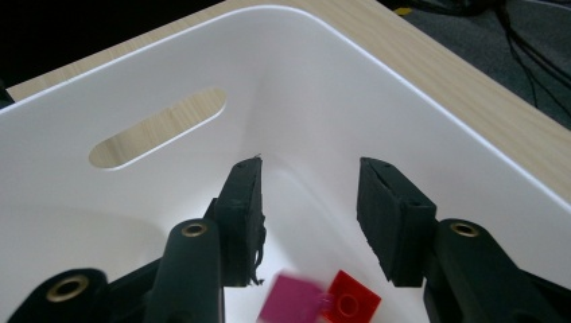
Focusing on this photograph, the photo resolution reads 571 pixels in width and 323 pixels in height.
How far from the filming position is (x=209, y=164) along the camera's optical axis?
222 millimetres

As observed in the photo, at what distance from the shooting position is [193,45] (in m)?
0.14

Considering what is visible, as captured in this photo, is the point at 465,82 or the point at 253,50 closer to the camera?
the point at 253,50

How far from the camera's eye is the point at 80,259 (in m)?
0.18

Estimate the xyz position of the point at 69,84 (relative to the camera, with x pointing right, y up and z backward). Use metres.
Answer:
(-0.092, 0.033, -0.124)

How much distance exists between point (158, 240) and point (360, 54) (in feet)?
0.68

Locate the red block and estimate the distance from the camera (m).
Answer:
(350,298), 0.188 m

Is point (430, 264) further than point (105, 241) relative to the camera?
No

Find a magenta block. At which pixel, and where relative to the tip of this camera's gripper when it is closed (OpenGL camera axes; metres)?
(292, 300), offset (-0.004, -0.084, -0.077)

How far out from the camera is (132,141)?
0.949 ft

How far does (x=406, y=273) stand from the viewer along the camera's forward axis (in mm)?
76

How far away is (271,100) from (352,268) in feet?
0.45

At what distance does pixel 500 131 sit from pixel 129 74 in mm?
322

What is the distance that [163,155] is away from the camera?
0.19 meters

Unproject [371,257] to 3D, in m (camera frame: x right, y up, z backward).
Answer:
(0.065, -0.073, -0.220)

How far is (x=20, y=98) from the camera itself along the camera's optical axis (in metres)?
0.32

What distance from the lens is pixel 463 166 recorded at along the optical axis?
0.382 feet

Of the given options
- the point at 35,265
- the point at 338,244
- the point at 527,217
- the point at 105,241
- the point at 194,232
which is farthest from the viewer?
the point at 338,244

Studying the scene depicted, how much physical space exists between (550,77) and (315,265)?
4.749 feet
